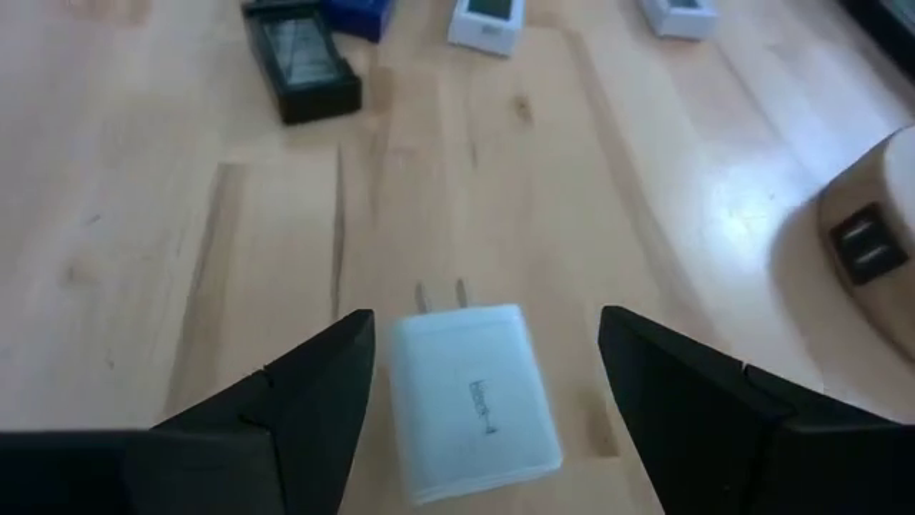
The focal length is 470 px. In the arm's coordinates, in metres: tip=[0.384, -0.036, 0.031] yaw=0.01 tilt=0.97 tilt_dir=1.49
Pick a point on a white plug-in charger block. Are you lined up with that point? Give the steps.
White plug-in charger block: pixel (475, 401)
Going straight down, the gripper lands at: (485, 361)
Gap right in the image ~ -0.002 m
Gap up in the image ~ -0.011 m
Image right, in the arm's axes = (cos(yaw), sin(yaw)) = (cos(0.01), sin(0.01)) = (1.000, 0.010)
Image up, in the arm's axes = (-sin(yaw), cos(yaw)) = (-0.010, 1.000)
Move = gap right * image right + gap up * image up = -0.002 * (1.000, 0.010) + (-0.011) * (-0.010, 1.000) = (-0.002, -0.011) m
Target = tip + move = (0.384, -0.036) + (-0.002, -0.011) = (0.382, -0.047) m
Length of the move = sqrt((-0.002)**2 + (-0.011)**2) = 0.011 m
Lined up (within 0.02 m)? 0.011 < 0.02, so yes
